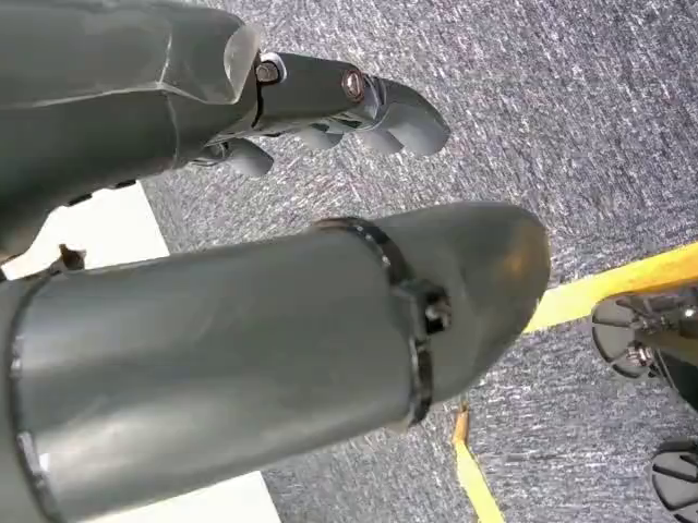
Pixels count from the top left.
Query: In this photo, does the point at 362,184 lie less than 200 centimeters from the point the shot was taken from? Answer yes or no.
Result: yes
Query: Guess how far the point at 362,48 is from the lens. Give it in cm. Digits only.
Result: 94.1
Query: Check whether the distance from the camera to the point at 538,171 is below 100 centimeters. Answer yes or no.
Result: yes
Query: How far back is the point at 518,483 relative to the point at 630,159, as seen by the camera in cm? Digits only.
Result: 26.0
Query: what depth is the point at 545,424 at
Give it in cm. Digits only.
Result: 89.6
Query: How far from the camera would you say the point at 543,173 is in cm? Digits only.
Result: 78.8
